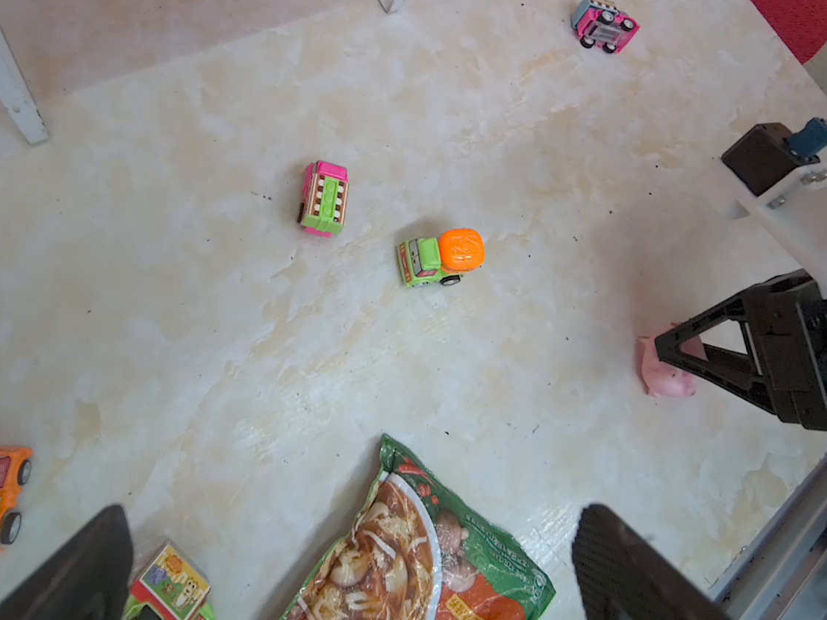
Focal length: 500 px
If a spotlight crossed the photo starting at the right edge, would it light the yellow box at pixel <171, 616> before or after lighting the centre? After
Does dragging the yellow box at pixel <171, 616> rightward take it away from the middle of the image? No
